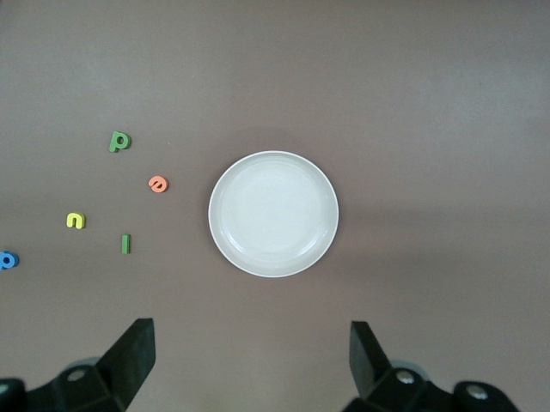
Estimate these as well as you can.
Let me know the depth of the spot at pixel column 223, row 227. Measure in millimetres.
525 millimetres
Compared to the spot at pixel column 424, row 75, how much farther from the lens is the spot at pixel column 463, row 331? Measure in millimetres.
87 millimetres
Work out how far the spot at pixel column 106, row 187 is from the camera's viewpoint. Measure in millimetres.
517 millimetres
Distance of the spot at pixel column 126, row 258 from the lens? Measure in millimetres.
542 millimetres
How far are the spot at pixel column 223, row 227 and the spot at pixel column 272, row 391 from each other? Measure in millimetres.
321 millimetres
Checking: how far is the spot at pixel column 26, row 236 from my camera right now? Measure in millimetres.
530 millimetres
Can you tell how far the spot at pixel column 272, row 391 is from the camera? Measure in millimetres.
599 millimetres
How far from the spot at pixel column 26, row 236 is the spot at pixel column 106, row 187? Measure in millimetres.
159 millimetres
